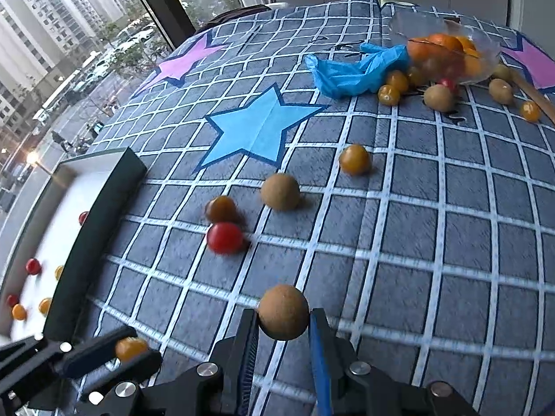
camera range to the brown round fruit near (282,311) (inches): 4.5
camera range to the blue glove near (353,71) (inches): 8.4
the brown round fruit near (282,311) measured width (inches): 0.9
